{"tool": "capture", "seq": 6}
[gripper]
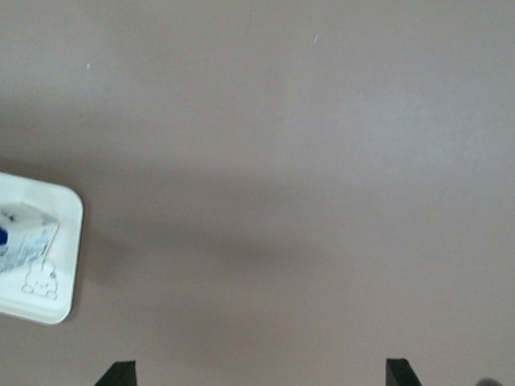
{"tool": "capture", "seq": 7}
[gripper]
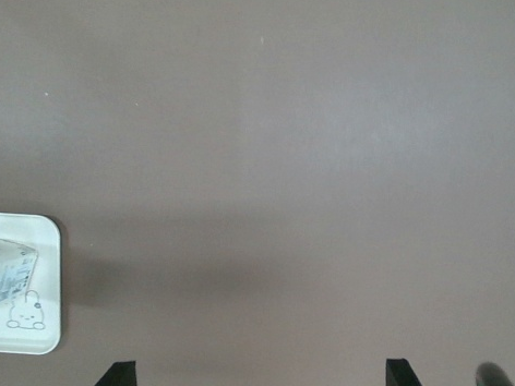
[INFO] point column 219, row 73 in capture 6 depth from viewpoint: 599 mm
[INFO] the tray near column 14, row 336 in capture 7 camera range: 676 mm
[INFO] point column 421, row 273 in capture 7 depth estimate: 616 mm
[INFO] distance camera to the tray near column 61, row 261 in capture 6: 664 mm
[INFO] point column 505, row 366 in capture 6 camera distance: 567 mm
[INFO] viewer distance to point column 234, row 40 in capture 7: 617 mm
